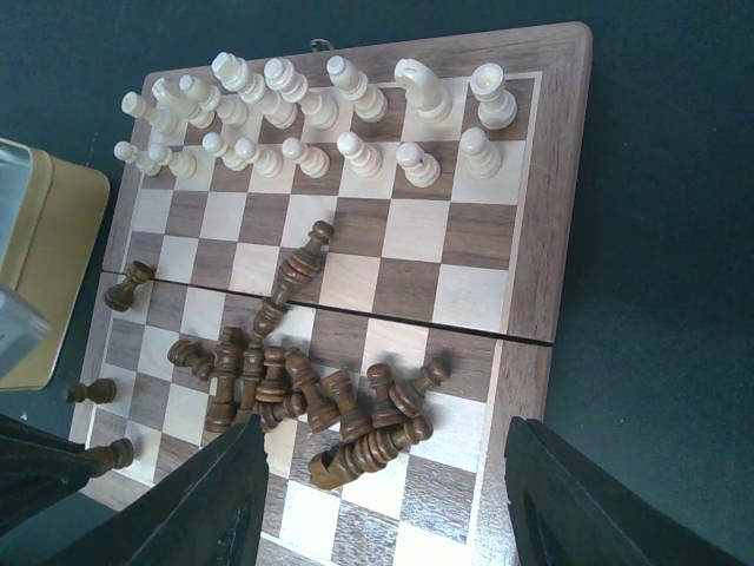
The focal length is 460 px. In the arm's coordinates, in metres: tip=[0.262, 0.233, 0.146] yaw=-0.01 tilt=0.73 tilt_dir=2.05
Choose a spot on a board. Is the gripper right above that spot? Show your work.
Board: pixel (464, 252)
Going straight down, the gripper lands at: (486, 403)
Gap right in the picture ≈ -0.007 m
Gap up in the picture ≈ 0.066 m
Picture right, in the arm's axes = (cos(yaw), sin(yaw)) = (cos(-0.01), sin(-0.01)) = (1.000, -0.010)
Picture up, in the arm's axes = (-sin(yaw), cos(yaw)) = (0.010, 1.000)
Move = gap right * picture right + gap up * picture up = -0.007 * (1.000, -0.010) + 0.066 * (0.010, 1.000) = (-0.006, 0.066) m
Goal = tip + move = (0.262, 0.233) + (-0.006, 0.066) = (0.256, 0.299) m
Length of the move = sqrt((-0.006)^2 + 0.066^2) = 0.066 m
Lined up (within 0.02 m)? 0.066 >= 0.02, so no
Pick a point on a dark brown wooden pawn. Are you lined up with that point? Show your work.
Dark brown wooden pawn: pixel (119, 295)
Going straight down, the gripper lands at: (486, 403)
Gap right in the picture ≈ -0.219 m
Gap up in the picture ≈ 0.059 m
Picture right, in the arm's axes = (cos(yaw), sin(yaw)) = (cos(-0.01), sin(-0.01)) = (1.000, -0.010)
Picture up, in the arm's axes = (-sin(yaw), cos(yaw)) = (0.010, 1.000)
Move = gap right * picture right + gap up * picture up = -0.219 * (1.000, -0.010) + 0.059 * (0.010, 1.000) = (-0.218, 0.061) m
Goal = tip + move = (0.262, 0.233) + (-0.218, 0.061) = (0.044, 0.294) m
Length of the move = sqrt((-0.218)^2 + 0.061^2) = 0.226 m
Lined up (within 0.02 m)? 0.226 >= 0.02, so no
